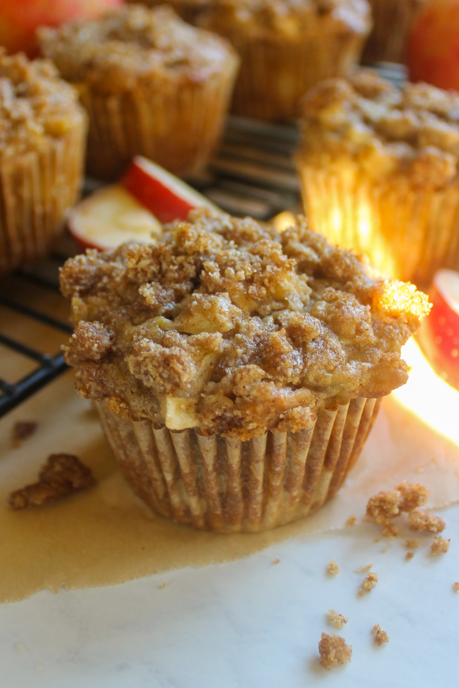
Of the apple slice at (162, 191) and the muffin paper liner at (239, 468), the one in front from the camera's view is the muffin paper liner.
Of the muffin at (236, 366) and the large crumb piece at (54, 481), the one farther from the camera is the large crumb piece.
In reality, the muffin at (236, 366) is 0.075 meters wide.
